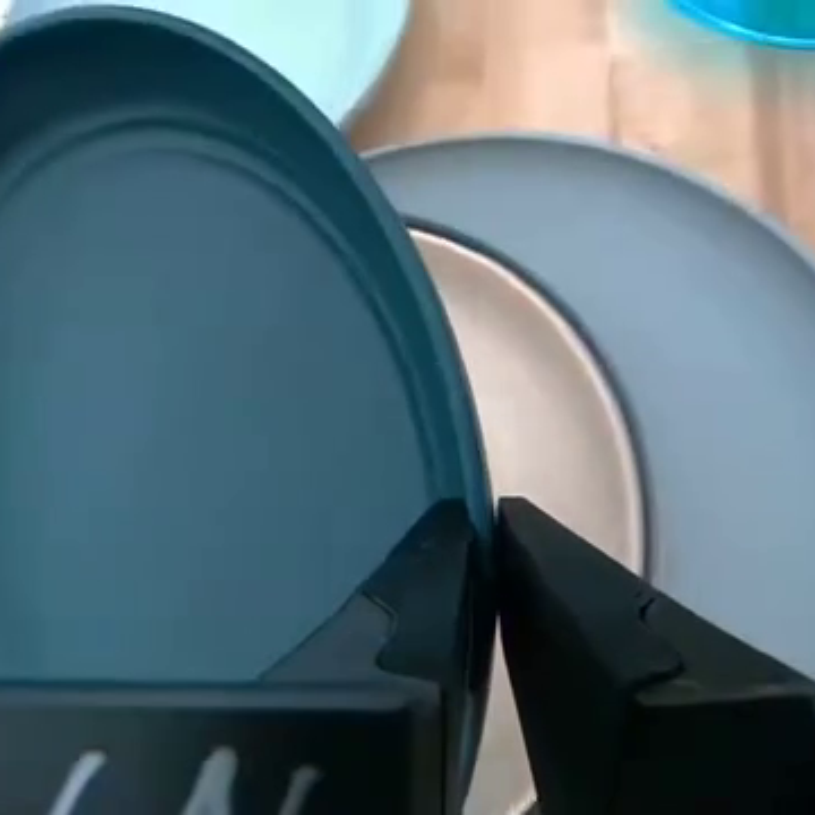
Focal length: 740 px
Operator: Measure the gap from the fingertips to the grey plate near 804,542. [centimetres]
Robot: 13.0
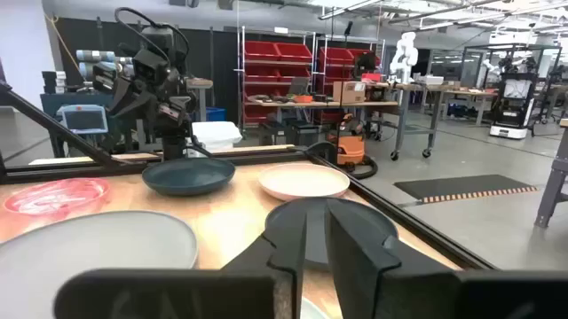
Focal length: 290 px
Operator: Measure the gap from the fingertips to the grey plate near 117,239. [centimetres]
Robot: 39.6
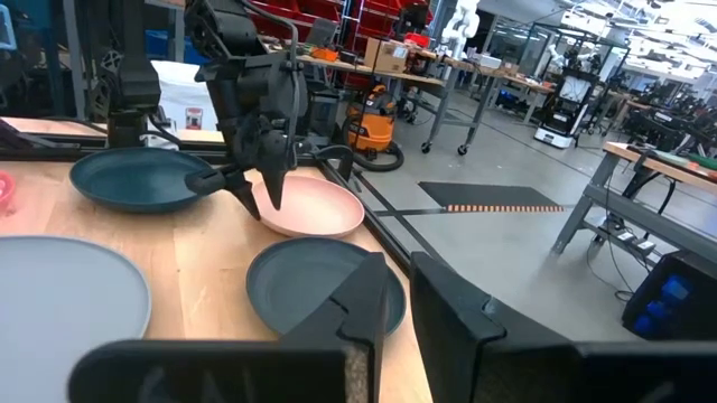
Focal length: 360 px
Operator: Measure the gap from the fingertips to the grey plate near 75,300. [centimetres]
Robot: 38.5
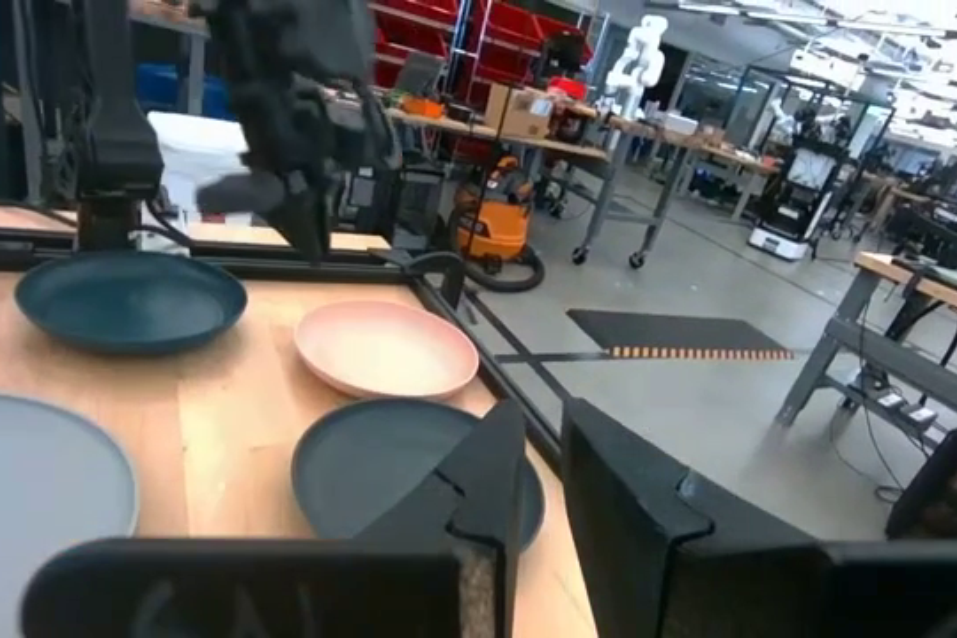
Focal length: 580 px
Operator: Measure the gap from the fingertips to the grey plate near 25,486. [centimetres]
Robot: 39.4
